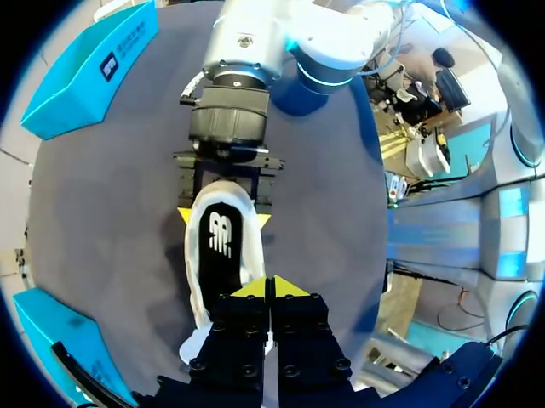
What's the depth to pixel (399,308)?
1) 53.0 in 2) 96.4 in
1)
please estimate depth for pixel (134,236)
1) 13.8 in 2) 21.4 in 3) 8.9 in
3)
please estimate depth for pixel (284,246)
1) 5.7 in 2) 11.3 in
2)
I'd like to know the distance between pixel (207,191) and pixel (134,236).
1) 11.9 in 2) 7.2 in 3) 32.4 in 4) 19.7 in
2)
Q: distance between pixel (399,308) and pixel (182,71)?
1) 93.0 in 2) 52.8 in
1)
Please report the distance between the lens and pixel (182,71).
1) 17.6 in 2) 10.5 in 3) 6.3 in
2)
